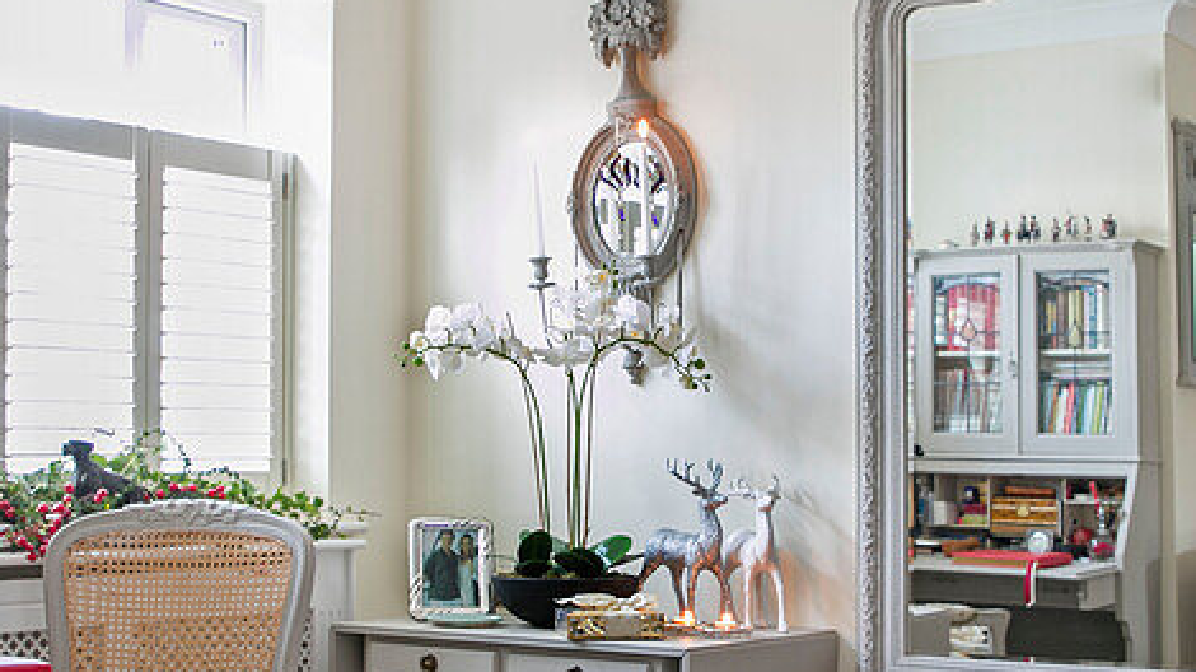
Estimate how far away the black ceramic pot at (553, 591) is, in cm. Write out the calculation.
Endpoints: (491, 592), (638, 589)
Actual size ≈ 31.2 cm
Size in the image = √((638 - 491)² + (592 - 589)²) = 147 px
Focal length ≈ 1900 px
Distance = focal length · actual size / size in the image = 1900 · 31.2 / 147 = 403.3 cm
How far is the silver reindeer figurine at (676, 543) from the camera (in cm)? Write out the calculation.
Endpoints: (687, 463), (690, 619)
Actual size ≈ 33.5 cm
Size in the image = √((690 - 687)² + (619 - 463)²) = 156 px
Distance = focal length · actual size / size in the image = 1900 · 33.5 / 156 = 408.0 cm
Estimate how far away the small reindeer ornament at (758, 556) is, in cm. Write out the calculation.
Endpoints: (747, 486), (755, 628)
Actual size ≈ 30.3 cm
Size in the image = √((755 - 747)² + (628 - 486)²) = 142 px
Distance = focal length · actual size / size in the image = 1900 · 30.3 / 142 = 405.4 cm
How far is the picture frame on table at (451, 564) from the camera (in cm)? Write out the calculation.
Endpoints: (451, 517), (451, 624)
Actual size ≈ 23.5 cm
Size in the image = 624 - 517 = 107 px
Distance = focal length · actual size / size in the image = 1900 · 23.5 / 107 = 417.3 cm
